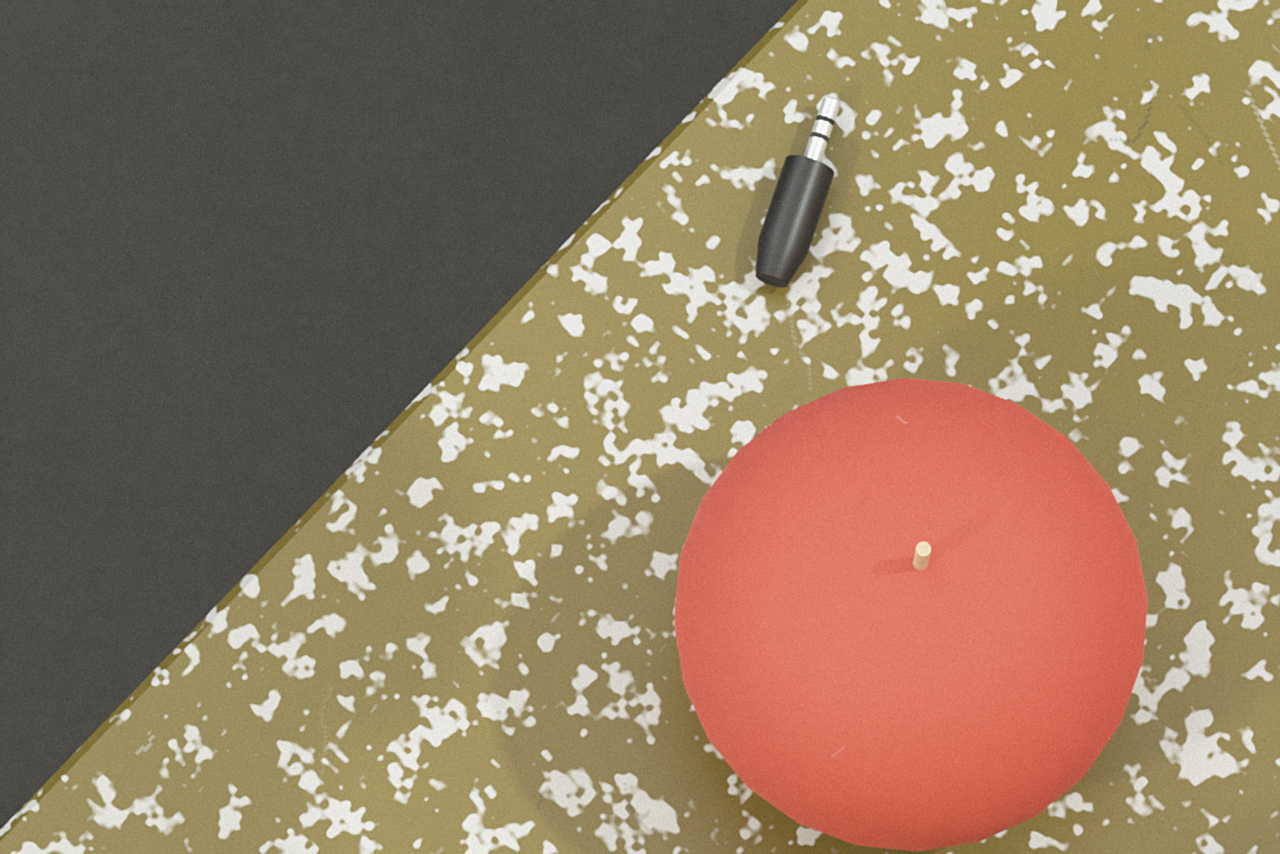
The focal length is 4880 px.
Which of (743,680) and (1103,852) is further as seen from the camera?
(1103,852)

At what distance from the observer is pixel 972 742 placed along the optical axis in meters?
0.828

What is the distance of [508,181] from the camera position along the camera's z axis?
1.879 metres

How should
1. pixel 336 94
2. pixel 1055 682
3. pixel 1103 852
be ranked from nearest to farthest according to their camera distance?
pixel 1055 682, pixel 1103 852, pixel 336 94

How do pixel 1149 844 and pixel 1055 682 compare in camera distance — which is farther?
pixel 1149 844

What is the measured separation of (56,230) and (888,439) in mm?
1075

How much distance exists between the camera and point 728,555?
2.753 ft

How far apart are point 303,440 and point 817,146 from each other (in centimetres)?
95.0

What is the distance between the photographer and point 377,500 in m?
0.908

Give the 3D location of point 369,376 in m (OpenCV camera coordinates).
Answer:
(-0.103, -0.019, 1.859)

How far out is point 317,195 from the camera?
187.8cm

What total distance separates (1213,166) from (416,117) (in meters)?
0.984

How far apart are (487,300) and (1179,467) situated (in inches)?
38.30

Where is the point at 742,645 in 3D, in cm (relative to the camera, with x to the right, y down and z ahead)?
(1.8, 3.7, 83.4)

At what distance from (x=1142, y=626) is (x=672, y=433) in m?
0.106

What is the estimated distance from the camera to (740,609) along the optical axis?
0.835 metres

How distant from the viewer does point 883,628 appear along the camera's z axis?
2.702 ft

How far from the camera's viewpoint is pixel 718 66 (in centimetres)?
189.0

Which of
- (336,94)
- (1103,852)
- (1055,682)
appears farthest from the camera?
(336,94)

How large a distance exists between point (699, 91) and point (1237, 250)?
0.977m

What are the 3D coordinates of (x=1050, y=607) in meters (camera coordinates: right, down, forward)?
(0.070, 0.031, 0.828)

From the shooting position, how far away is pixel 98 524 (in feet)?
6.051

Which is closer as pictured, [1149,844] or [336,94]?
[1149,844]
